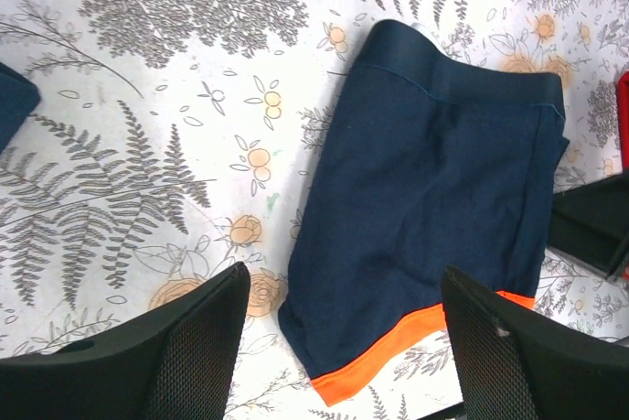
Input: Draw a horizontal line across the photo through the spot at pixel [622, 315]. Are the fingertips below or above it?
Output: above
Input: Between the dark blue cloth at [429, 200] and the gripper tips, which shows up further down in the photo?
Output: the gripper tips
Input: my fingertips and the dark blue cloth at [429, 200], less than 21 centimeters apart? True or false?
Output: true
